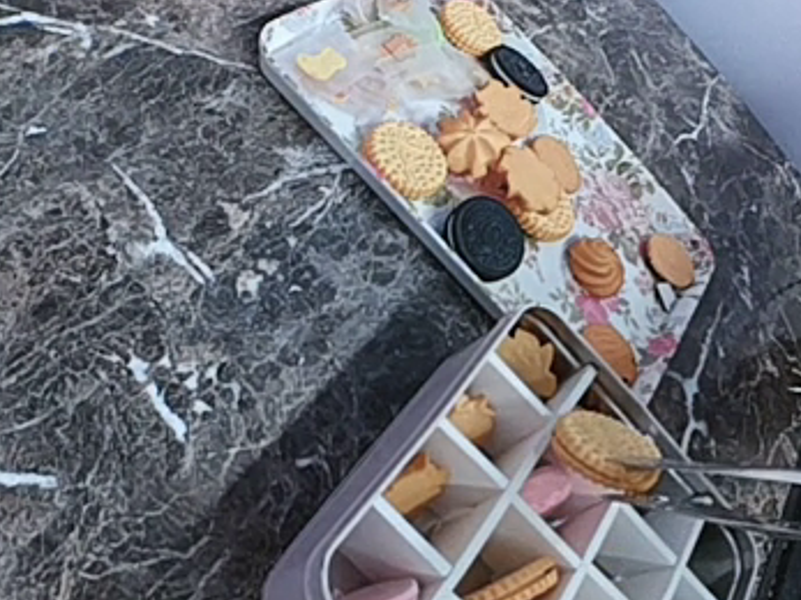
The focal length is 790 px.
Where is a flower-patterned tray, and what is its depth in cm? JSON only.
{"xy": [624, 204], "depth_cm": 53.0}
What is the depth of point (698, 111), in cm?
67.8
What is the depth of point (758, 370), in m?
0.56
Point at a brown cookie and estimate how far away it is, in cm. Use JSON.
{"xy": [599, 271], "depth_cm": 47.4}
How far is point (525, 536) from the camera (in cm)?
31.6
